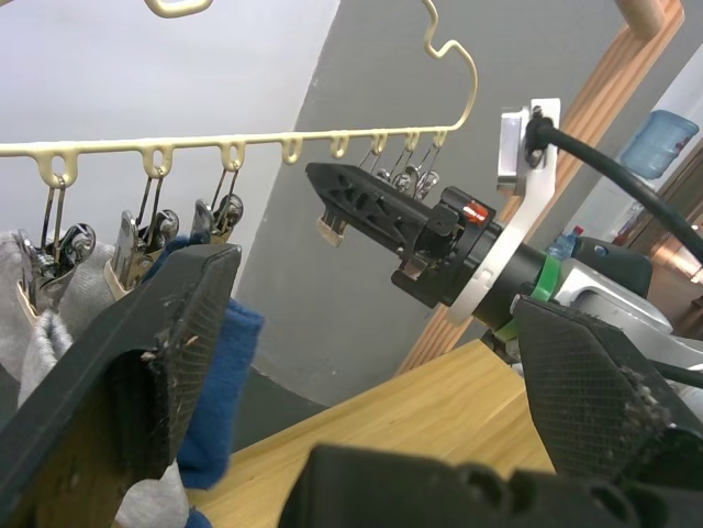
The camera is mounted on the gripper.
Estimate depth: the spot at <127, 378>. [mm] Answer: It's 63 mm away.
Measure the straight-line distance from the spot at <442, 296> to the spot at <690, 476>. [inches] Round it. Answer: Looks like 6 in.
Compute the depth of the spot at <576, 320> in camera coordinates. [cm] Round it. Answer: Depth: 8 cm.
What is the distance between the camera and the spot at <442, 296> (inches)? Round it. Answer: Roughly 9 in from the viewpoint.
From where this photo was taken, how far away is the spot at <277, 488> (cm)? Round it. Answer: Somewhere near 36 cm.
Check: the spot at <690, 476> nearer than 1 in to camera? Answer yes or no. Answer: No
